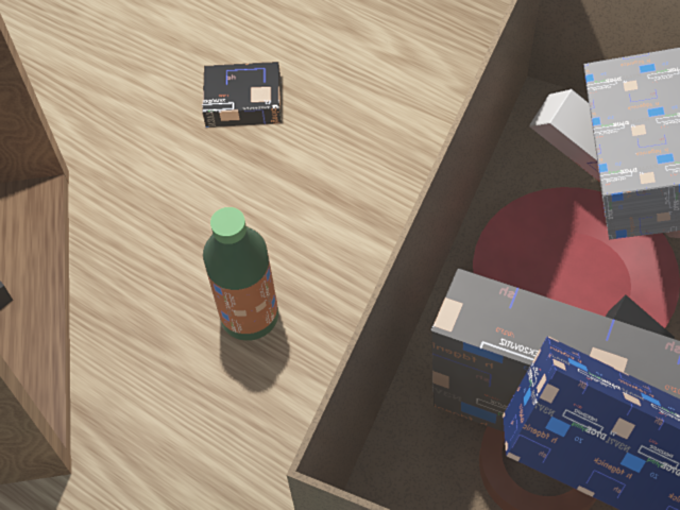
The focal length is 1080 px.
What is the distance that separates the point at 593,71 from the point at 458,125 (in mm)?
140

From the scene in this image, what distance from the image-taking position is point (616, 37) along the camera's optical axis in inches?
43.80

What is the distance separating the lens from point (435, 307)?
106.6cm

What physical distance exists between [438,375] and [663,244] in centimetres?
30.2

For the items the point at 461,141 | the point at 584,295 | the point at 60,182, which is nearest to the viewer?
the point at 461,141

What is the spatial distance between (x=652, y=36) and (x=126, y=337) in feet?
2.00

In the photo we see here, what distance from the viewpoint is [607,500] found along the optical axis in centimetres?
74.2

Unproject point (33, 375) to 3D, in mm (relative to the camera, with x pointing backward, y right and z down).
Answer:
(-1028, -293, 115)

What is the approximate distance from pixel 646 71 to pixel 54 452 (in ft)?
2.02

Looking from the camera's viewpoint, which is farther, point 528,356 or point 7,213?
point 7,213

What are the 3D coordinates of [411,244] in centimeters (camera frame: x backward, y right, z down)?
(-88.9, 5.9, -0.8)

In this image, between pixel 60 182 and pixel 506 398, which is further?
pixel 60 182

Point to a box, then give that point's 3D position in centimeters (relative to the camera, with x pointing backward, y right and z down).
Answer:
(241, 95), at (-118.6, -10.8, -17.6)

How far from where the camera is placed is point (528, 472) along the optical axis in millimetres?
974

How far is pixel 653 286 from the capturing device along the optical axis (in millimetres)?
1054

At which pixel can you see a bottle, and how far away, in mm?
(240, 276), 956 mm

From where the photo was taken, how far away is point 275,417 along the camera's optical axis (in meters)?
1.01

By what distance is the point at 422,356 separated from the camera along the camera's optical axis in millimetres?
1038

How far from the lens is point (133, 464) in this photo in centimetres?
99.6
